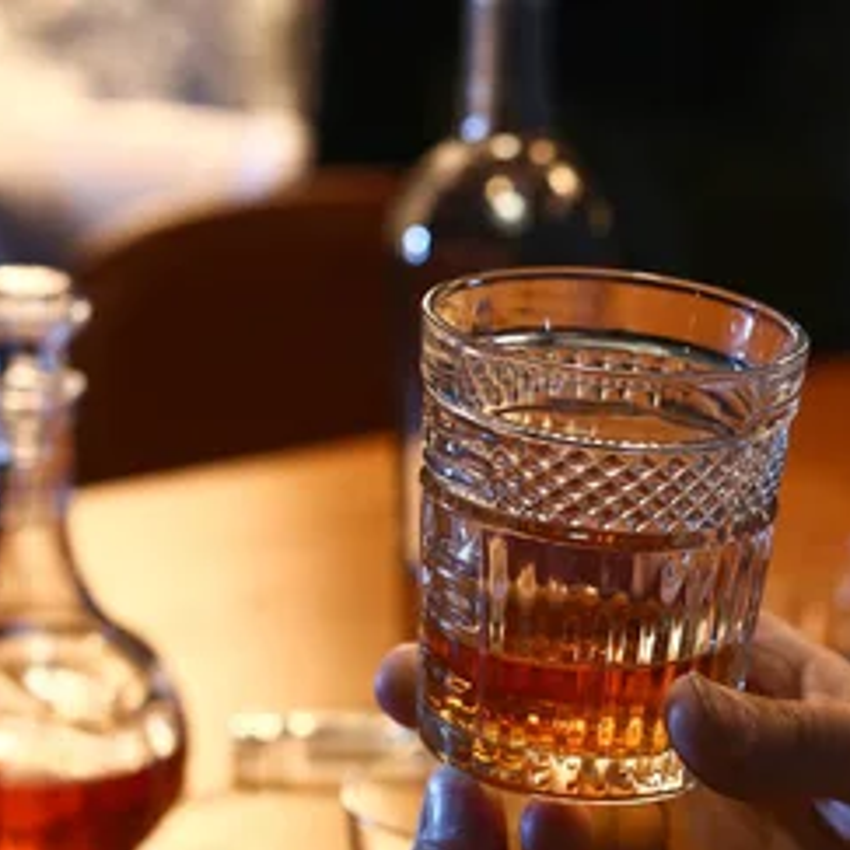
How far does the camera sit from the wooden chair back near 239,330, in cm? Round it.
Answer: 229
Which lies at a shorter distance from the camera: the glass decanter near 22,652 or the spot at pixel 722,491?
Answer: spot at pixel 722,491
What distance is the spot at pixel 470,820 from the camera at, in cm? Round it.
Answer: 129
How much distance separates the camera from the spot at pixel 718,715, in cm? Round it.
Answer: 129
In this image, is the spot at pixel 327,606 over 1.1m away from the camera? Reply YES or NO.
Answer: YES
